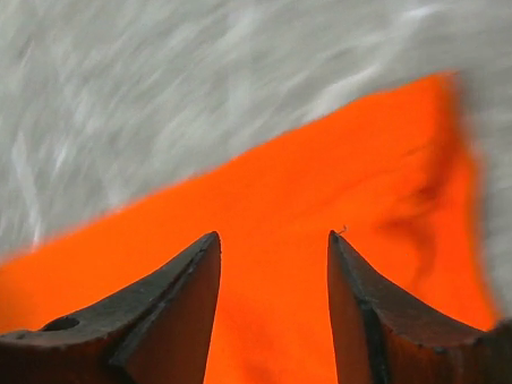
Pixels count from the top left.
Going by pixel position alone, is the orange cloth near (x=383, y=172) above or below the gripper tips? Above.
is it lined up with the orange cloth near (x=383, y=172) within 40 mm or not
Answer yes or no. No.
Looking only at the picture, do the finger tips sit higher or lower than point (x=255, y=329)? Higher.
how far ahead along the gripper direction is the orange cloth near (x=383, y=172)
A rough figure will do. 10 cm.
